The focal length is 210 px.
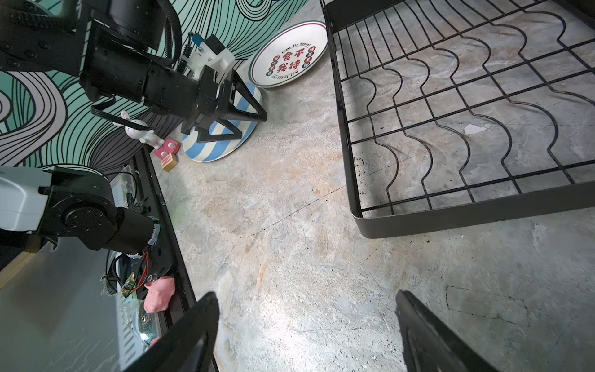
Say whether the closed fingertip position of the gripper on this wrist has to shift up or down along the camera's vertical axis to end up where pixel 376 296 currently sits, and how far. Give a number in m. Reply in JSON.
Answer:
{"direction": "down", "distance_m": 0.056}

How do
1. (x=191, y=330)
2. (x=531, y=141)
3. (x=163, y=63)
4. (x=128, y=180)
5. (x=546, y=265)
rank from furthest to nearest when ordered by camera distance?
1. (x=128, y=180)
2. (x=163, y=63)
3. (x=531, y=141)
4. (x=546, y=265)
5. (x=191, y=330)

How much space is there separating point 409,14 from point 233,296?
1.704ft

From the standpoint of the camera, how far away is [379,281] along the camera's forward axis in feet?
0.702

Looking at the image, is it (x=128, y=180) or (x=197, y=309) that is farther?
(x=128, y=180)

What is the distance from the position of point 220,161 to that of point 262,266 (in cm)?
22.7

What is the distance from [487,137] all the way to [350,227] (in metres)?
0.176

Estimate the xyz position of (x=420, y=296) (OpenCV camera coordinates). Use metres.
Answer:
(0.106, 0.100, 0.196)

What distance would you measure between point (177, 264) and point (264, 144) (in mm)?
232

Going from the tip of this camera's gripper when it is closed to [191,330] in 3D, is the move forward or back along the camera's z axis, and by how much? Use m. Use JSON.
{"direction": "back", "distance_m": 0.022}

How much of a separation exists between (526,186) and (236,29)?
2.221 feet

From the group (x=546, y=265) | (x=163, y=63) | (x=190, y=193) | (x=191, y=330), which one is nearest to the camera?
(x=191, y=330)

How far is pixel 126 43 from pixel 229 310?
0.323 meters

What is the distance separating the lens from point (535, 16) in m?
0.258

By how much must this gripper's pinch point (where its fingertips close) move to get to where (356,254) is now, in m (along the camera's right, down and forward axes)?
(0.057, 0.024, 0.140)

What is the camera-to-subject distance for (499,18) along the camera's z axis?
0.274 meters

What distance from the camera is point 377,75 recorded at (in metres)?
0.340

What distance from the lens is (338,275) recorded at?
0.761 ft

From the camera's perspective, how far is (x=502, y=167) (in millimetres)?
213

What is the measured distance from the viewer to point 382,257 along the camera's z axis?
0.223 meters

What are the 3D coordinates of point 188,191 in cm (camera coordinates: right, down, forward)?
(-23.0, 1.6, 40.7)

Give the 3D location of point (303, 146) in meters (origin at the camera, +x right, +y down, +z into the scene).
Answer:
(-0.004, -0.056, 0.338)

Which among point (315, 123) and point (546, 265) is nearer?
point (546, 265)

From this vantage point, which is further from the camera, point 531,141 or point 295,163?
point 295,163

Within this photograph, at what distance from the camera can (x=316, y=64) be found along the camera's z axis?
0.430m

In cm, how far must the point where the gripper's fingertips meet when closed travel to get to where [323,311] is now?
15.1

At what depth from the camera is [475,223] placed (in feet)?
0.582
